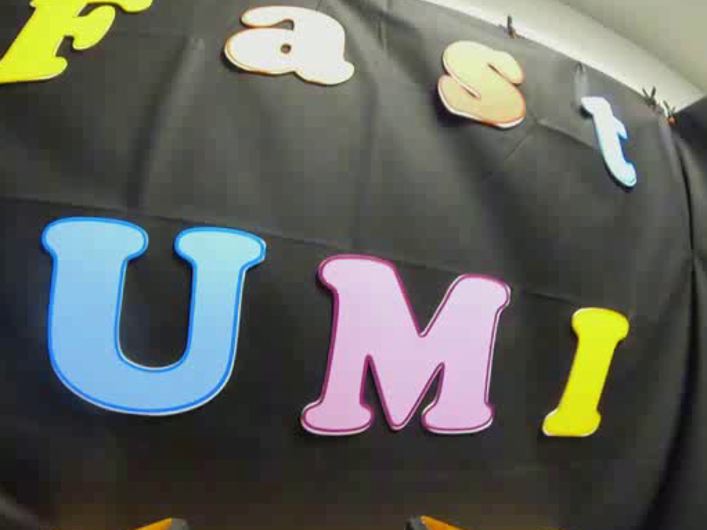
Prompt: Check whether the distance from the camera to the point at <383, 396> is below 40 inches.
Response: Yes

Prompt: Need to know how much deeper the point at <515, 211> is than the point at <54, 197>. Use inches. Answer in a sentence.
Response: The depth offset of the point at <515, 211> relative to the point at <54, 197> is 7.7 inches.

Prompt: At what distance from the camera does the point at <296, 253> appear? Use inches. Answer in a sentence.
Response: The point at <296, 253> has a depth from the camera of 25.2 inches.

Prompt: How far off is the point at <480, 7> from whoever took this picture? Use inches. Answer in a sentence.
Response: In this image, the depth of the point at <480, 7> is roughly 33.4 inches.

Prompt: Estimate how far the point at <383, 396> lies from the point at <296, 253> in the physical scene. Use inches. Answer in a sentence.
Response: The real-world distance between the point at <296, 253> and the point at <383, 396> is approximately 10.8 inches.

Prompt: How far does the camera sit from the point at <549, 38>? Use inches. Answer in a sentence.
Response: Looking through the camera, the point at <549, 38> is about 34.7 inches away.

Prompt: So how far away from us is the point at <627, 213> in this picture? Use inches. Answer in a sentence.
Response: The point at <627, 213> appears at a camera distance of 30.7 inches.

